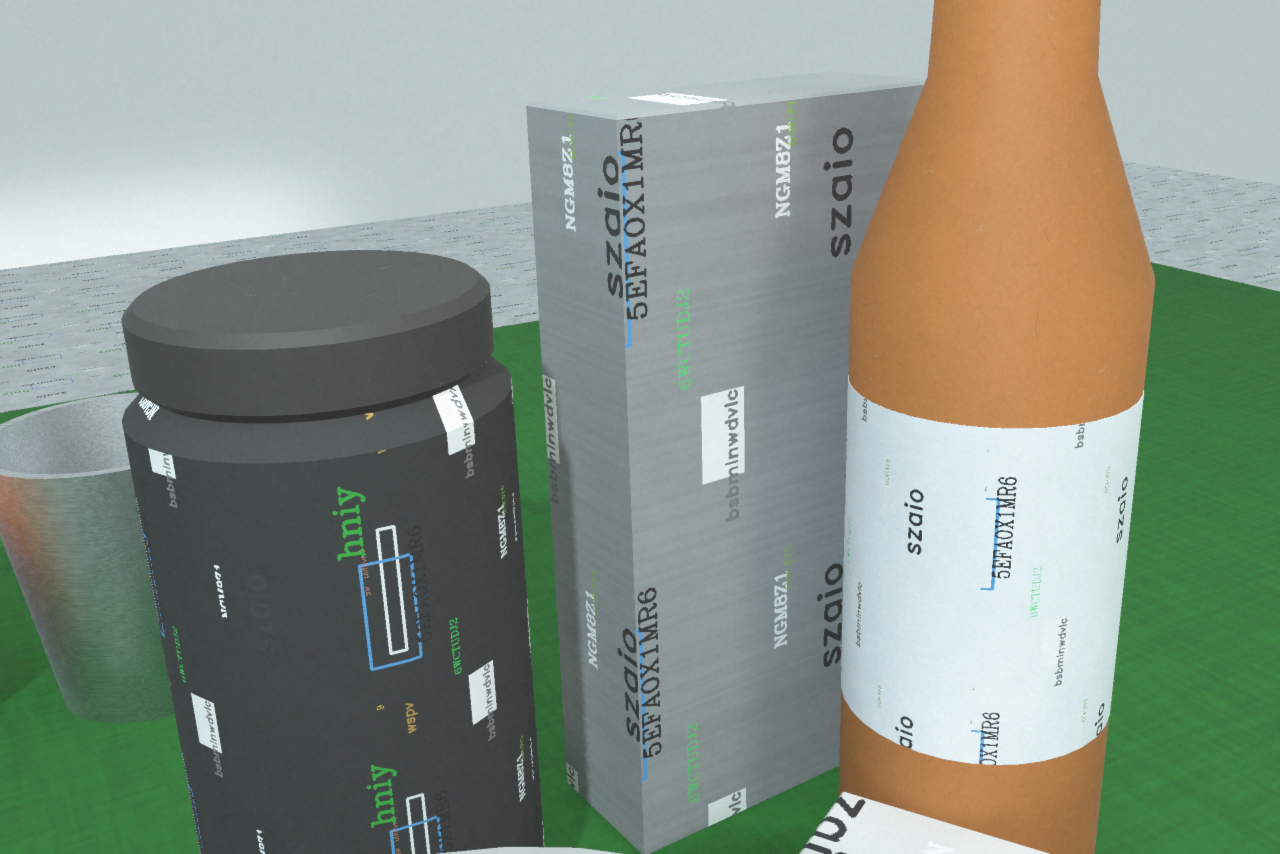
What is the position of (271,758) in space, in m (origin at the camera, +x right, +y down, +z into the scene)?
(-0.064, 0.058, 0.227)

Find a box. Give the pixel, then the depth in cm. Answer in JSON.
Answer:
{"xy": [702, 428], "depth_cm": 28.3}

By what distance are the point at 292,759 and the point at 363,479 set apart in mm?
54

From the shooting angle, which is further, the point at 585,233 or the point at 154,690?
the point at 154,690

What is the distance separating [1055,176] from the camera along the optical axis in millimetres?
239

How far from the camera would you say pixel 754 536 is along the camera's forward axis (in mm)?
301

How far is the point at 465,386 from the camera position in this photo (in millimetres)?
227

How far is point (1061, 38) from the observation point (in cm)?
23.7

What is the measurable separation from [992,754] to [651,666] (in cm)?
7.6

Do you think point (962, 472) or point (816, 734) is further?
point (816, 734)

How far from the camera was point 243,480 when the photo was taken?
208mm

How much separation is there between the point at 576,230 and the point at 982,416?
0.298ft

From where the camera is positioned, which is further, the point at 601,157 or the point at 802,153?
the point at 802,153

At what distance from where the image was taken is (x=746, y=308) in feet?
0.92

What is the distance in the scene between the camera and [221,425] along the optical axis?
0.692ft

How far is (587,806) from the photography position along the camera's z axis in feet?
1.08

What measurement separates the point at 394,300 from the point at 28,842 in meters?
0.19

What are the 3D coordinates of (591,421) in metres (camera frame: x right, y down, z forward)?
(-0.011, -0.001, 0.285)
